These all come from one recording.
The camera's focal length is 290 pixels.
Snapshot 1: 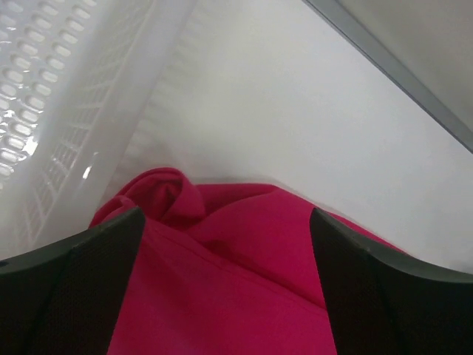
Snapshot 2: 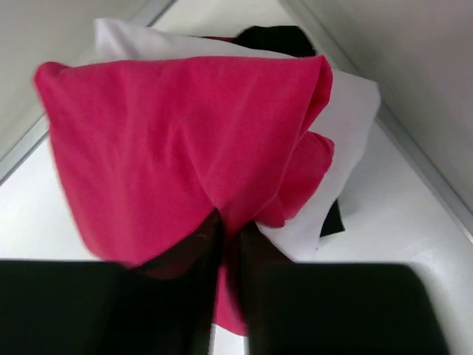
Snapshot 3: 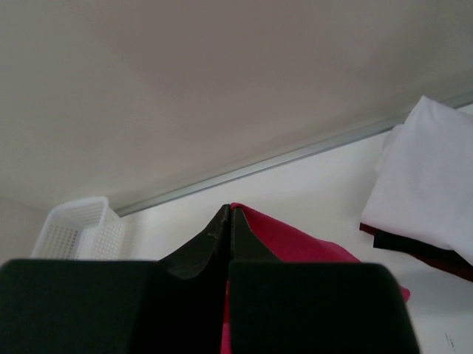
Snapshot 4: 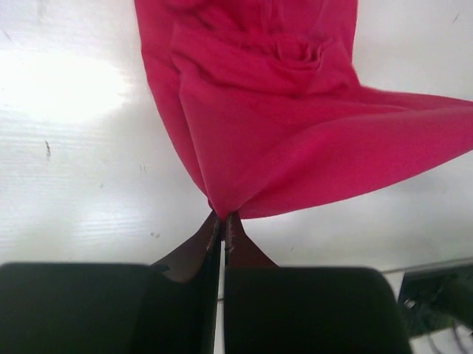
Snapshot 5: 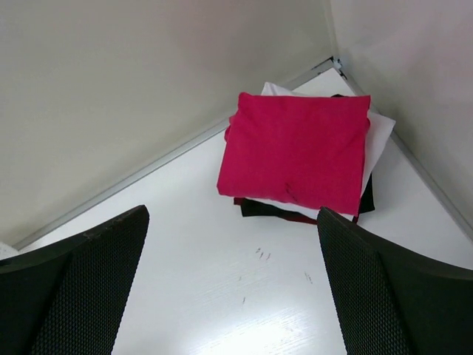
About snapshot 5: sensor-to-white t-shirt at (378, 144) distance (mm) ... 422
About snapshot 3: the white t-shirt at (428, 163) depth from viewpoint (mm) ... 411
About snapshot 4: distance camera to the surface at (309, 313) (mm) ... 30
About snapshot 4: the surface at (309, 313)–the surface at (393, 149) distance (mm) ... 197
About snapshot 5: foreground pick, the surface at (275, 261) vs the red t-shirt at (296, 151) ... red t-shirt at (296, 151)
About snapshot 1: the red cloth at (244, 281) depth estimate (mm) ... 256
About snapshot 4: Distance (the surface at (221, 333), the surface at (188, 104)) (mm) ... 210
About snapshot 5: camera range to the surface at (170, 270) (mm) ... 581
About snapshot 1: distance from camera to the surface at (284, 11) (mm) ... 260
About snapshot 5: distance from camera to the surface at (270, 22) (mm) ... 511
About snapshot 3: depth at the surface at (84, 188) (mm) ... 768
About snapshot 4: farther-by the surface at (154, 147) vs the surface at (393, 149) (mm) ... 68
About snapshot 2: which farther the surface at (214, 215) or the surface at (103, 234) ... surface at (103, 234)
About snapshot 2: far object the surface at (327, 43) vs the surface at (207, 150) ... surface at (327, 43)
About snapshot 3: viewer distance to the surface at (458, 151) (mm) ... 402
